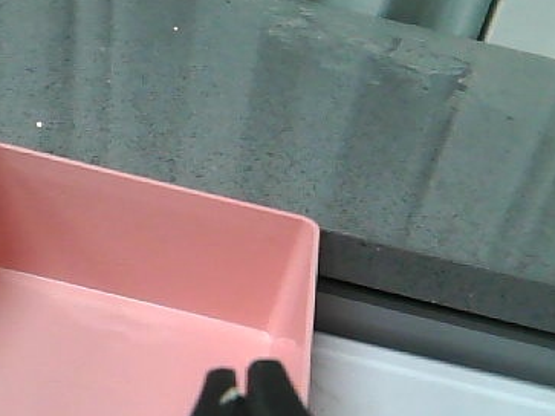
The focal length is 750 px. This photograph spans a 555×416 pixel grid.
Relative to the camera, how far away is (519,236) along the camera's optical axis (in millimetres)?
594

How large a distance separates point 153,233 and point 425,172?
0.262 m

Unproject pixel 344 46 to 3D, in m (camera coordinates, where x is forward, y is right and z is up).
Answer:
(0.948, 0.084, 0.203)

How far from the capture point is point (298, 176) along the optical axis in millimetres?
599

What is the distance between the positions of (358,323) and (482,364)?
0.334 feet

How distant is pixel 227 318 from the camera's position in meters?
0.560

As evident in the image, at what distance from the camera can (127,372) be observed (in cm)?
49.1

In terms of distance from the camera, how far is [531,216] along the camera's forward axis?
63.0cm

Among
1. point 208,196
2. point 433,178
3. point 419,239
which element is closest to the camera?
point 208,196

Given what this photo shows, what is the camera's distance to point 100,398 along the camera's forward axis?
46.7 centimetres

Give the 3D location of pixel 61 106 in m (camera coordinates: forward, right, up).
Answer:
(0.613, -0.178, 0.084)

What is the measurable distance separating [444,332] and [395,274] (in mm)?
69

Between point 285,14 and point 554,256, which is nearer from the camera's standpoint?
point 554,256

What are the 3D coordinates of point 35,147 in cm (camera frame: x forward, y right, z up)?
(54.3, -17.7, 4.4)

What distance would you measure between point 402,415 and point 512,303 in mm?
115

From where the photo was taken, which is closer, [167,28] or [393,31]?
[167,28]

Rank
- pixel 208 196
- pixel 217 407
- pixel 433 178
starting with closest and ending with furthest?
pixel 217 407 → pixel 208 196 → pixel 433 178

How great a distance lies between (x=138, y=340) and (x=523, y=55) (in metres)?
0.809

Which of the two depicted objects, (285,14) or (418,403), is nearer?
(418,403)

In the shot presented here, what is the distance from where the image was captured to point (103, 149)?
56.5 cm

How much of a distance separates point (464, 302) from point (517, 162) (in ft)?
0.756

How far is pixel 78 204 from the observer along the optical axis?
52.3 cm

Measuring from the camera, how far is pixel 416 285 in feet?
1.804
